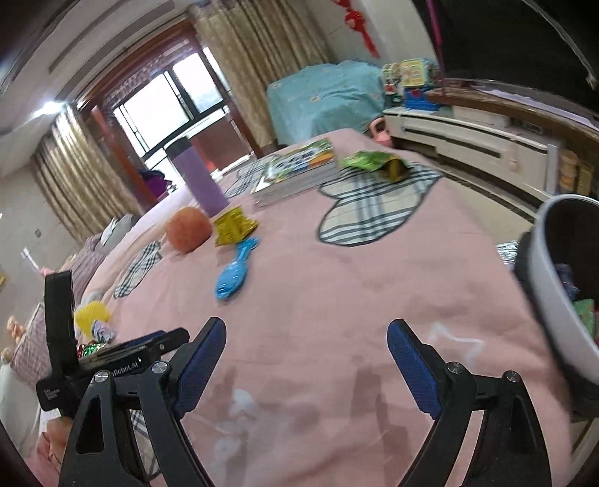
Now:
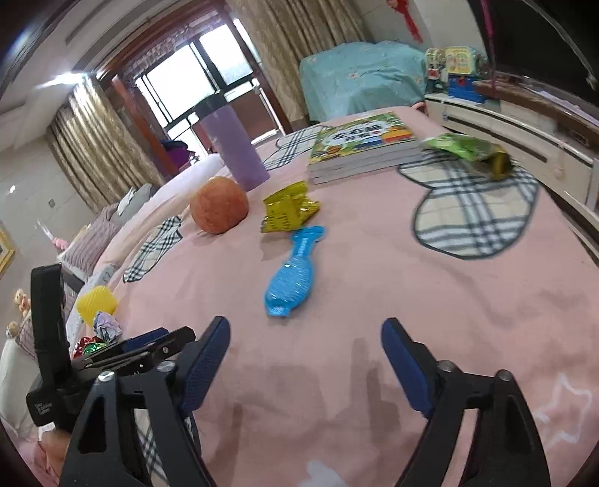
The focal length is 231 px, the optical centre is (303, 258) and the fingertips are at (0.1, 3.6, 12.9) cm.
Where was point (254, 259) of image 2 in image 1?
[212, 266]
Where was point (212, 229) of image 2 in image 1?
[184, 249]
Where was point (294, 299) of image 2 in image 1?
[231, 287]
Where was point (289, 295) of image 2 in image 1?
[228, 284]
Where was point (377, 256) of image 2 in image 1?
[289, 253]
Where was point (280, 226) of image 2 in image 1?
[228, 240]
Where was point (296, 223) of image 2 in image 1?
[239, 237]
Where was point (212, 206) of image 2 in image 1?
[183, 230]
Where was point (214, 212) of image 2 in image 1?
[184, 235]
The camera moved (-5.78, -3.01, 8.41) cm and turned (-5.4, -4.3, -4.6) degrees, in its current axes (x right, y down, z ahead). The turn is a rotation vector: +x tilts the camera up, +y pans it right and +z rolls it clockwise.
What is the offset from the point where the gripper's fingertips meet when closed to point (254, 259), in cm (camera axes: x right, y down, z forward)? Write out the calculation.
Same point in image 1: (212, 266)
Lens distortion: too large to triangulate
Estimated depth ≈ 25.6 cm
Right of the camera = (x - centre x) * depth / focal length = (254 - 303) * 25.6 / 231 = -5.4 cm
Down from the camera = (y - centre y) * depth / focal length = (259 - 258) * 25.6 / 231 = 0.1 cm
From the fingertips = (right, down, depth) - fingertips = (-5.4, 0.1, 25.6) - (0.1, 3.6, 12.9) = (-5.5, -3.5, 12.7) cm
Is that point where the fingertips would close? no
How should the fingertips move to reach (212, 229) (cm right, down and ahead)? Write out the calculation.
Same point in image 1: (184, 249)
Lens distortion: too large to triangulate
Estimated depth ≈ 33.0 cm
Right of the camera ≈ -13.8 cm
Down from the camera ≈ -4.3 cm
From the fingertips = (right, down, depth) - fingertips = (-13.8, -4.3, 33.0) - (0.1, 3.6, 12.9) = (-13.9, -7.9, 20.1) cm
Is that point where the fingertips would close? no
